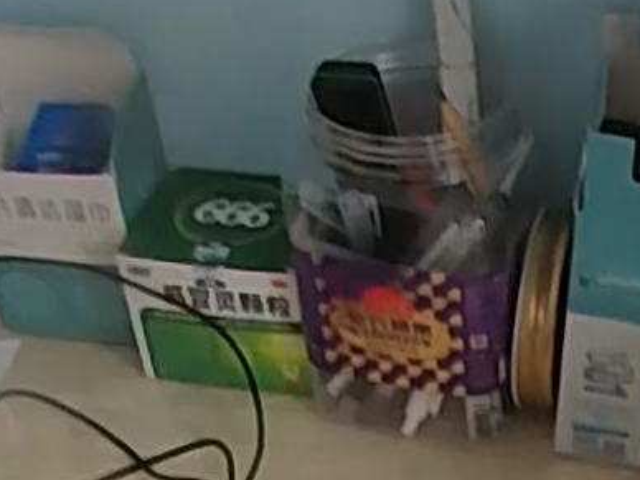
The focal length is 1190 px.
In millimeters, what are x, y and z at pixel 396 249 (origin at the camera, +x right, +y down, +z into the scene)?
(33, 4, 517)

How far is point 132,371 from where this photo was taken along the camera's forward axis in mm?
599

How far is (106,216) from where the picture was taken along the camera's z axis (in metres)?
0.568

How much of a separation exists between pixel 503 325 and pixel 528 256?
31mm

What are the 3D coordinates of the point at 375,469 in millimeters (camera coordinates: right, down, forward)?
(24, 100, 518)

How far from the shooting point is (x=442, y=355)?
0.495 meters

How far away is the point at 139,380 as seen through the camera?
594mm

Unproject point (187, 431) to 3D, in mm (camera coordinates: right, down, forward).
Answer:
(-62, 91, 573)

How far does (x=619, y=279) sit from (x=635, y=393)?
0.186 feet

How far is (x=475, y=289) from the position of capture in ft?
1.554

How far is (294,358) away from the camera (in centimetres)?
54.9

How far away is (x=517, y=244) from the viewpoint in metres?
0.489

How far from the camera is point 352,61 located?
19.06 inches

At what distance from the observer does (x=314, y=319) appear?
1.698 ft

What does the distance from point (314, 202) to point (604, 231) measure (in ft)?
0.410

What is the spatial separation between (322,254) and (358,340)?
41 mm

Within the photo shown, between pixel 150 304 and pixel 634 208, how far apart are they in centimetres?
23.6
